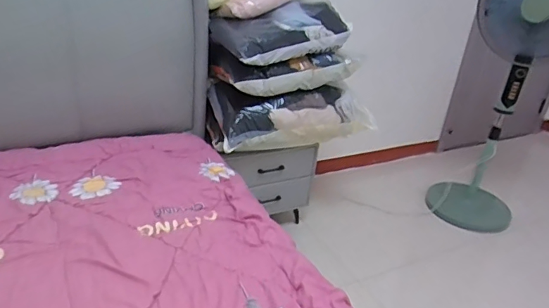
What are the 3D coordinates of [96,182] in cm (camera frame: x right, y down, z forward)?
(-56.6, 9.1, 147.6)

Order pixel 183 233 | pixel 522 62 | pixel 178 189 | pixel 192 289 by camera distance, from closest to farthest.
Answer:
pixel 192 289
pixel 183 233
pixel 178 189
pixel 522 62

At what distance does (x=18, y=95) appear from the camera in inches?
61.90

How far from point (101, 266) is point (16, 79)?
0.80 m

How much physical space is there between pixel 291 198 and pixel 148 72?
826 mm

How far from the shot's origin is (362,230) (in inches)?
90.69

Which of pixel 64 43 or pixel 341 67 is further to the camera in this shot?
pixel 341 67

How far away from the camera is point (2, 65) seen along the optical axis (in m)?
1.53

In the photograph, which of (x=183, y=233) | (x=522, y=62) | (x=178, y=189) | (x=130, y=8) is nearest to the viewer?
(x=183, y=233)

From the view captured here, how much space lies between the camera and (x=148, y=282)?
1138 mm

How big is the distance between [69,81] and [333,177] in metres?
1.21

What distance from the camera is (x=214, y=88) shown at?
6.027 feet

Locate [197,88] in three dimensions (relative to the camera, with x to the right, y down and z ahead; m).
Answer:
(-0.300, -0.256, 1.821)

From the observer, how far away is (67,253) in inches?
46.42

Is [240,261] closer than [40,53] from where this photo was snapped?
Yes

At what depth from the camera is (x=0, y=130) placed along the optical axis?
61.29 inches

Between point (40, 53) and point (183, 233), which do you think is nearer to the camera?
point (183, 233)

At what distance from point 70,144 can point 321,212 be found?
1.10 metres

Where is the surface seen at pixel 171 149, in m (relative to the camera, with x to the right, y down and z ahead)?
(-0.376, -0.017, 1.708)

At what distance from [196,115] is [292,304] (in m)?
0.96

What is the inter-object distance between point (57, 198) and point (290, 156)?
93.9cm

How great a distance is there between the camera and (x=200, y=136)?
1873mm

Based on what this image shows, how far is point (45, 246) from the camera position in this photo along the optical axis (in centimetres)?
120.8
